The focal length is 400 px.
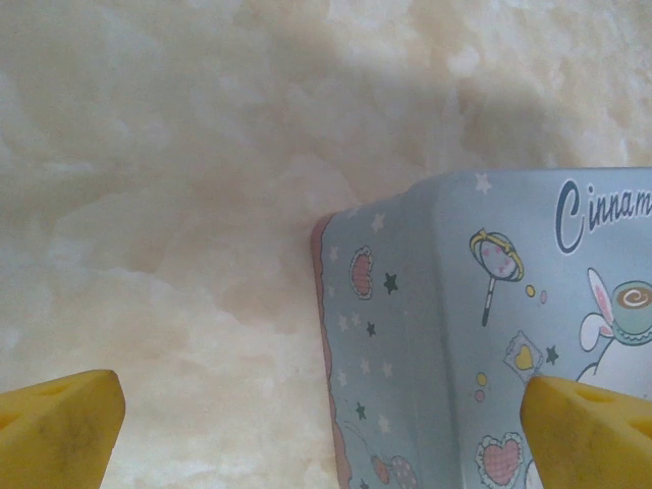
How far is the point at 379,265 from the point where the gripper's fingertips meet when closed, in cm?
4.3

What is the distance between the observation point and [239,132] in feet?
0.517

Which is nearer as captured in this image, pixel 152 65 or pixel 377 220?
pixel 377 220

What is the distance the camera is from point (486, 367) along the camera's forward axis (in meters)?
0.106

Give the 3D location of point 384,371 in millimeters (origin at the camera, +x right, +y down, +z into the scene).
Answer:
(21, 39, 126)

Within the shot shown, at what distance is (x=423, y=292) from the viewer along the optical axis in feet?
0.338

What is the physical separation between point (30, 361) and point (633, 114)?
39.0 cm

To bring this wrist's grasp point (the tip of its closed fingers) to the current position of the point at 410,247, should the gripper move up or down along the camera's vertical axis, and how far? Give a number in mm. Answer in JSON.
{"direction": "up", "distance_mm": 34}

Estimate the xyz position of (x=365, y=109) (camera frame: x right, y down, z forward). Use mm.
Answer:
(21, -64, 186)

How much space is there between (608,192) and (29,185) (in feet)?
0.629

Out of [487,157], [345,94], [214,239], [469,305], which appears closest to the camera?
[469,305]

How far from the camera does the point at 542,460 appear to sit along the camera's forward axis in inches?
3.41

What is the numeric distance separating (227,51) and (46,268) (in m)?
0.103

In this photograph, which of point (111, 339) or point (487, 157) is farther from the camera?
point (487, 157)

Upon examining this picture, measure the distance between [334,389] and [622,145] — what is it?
0.280 meters

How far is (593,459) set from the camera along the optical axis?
7.1cm

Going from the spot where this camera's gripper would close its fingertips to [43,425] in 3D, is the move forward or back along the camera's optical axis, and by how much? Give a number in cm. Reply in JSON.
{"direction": "back", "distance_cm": 2.5}

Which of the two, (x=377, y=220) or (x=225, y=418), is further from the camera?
(x=225, y=418)

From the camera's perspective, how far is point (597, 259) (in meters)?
0.132

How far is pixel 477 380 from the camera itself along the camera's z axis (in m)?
0.104

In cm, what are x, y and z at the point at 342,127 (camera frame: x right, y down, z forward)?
(1.1, -5.4, 17.9)

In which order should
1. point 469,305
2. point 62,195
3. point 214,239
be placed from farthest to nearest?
point 214,239, point 62,195, point 469,305

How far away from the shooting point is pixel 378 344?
12.7 cm

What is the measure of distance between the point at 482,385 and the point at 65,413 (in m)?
0.096

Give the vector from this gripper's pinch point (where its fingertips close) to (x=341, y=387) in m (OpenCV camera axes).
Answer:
(0.008, 0.020, 0.062)

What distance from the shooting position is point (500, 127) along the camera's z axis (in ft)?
0.746

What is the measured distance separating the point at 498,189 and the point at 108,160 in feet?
0.412
